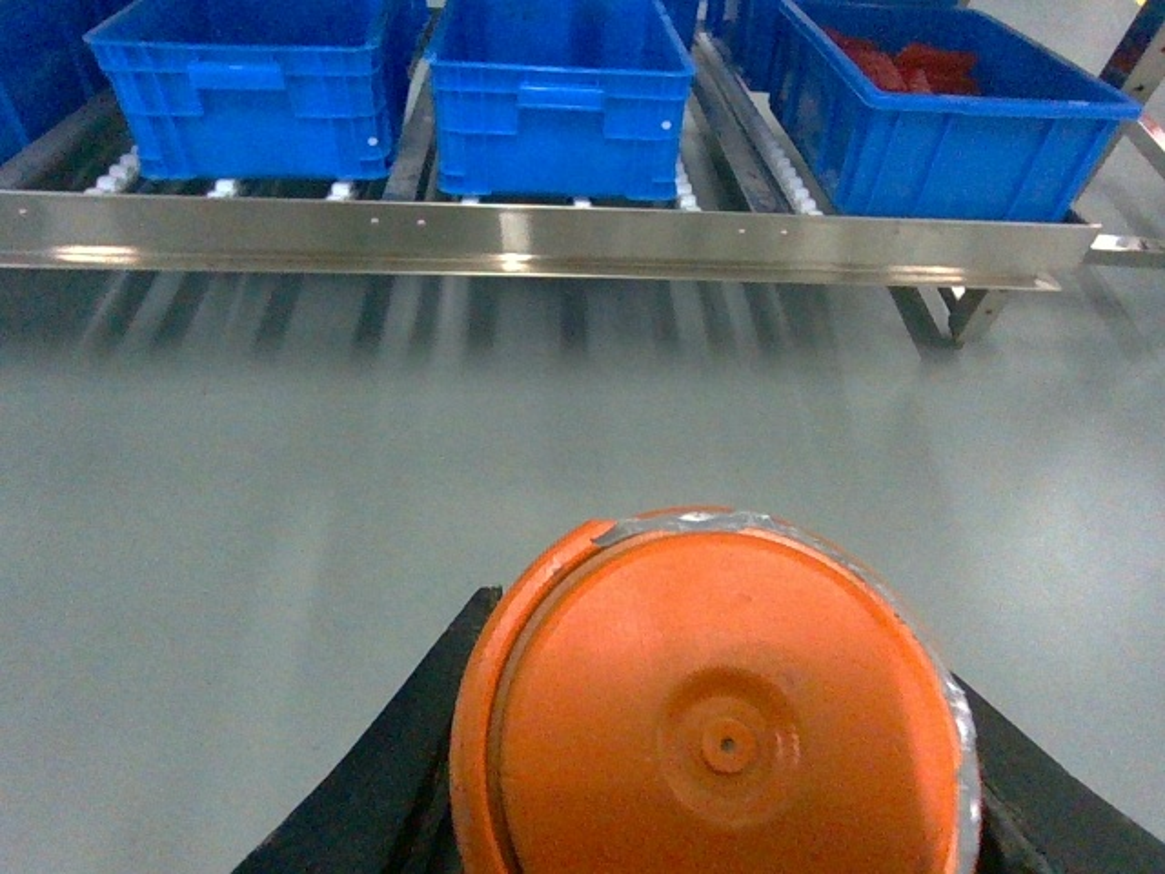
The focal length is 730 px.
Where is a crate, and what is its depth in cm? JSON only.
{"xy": [559, 95], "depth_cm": 86.5}
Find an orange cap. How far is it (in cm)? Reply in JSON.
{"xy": [698, 692], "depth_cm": 6.4}
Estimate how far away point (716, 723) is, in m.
0.06
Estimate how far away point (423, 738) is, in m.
0.06
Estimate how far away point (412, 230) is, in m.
0.92
